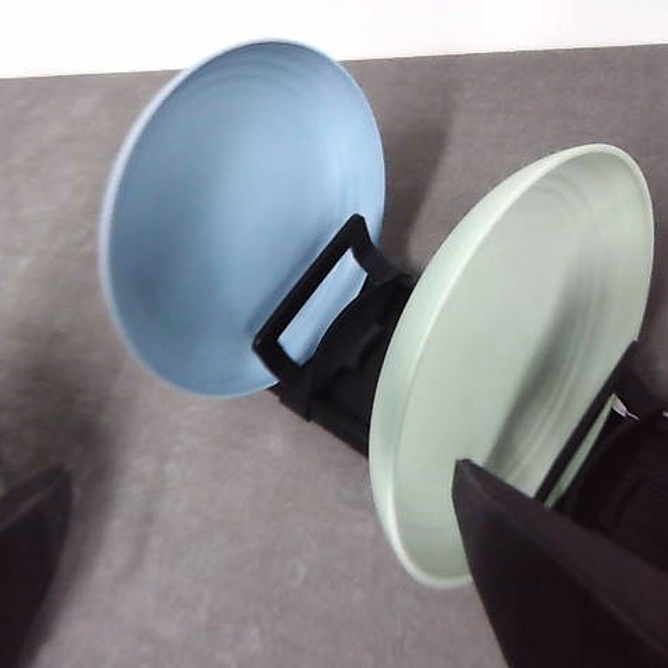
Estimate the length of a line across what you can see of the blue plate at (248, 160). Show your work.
Physical span ≈ 19.3 cm
Opposite edges: (133, 351), (338, 65)
Apparent span = √((338 − 133)² + (351 − 65)²) = 352 px
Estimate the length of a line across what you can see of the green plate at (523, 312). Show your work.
Physical span ≈ 18.1 cm
Opposite edges: (384, 525), (628, 156)
Apparent span = √((628 − 384)² + (525 − 156)²) = 442 px
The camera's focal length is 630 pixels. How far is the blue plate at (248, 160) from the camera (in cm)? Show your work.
Depth = focal length × physical span / apparent span = 630 × 19.3 / 352 = 34.5 cm
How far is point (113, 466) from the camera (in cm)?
44.0
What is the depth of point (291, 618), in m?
0.364
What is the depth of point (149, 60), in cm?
62.5
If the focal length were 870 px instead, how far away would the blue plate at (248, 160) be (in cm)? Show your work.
Depth = focal length × physical span / apparent span = 870 × 19.3 / 352 = 47.7 cm
